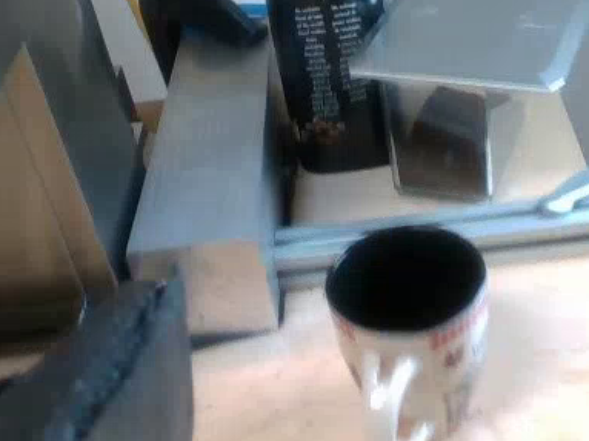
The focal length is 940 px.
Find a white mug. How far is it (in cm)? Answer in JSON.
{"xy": [406, 344], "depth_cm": 44.3}
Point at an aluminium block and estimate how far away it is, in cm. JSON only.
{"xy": [203, 183], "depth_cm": 59.1}
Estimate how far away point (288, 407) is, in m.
0.544
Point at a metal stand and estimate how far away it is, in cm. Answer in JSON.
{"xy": [480, 29], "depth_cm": 61.3}
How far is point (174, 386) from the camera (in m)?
0.107
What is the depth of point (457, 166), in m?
0.672
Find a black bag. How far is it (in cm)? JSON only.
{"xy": [326, 45], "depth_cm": 65.0}
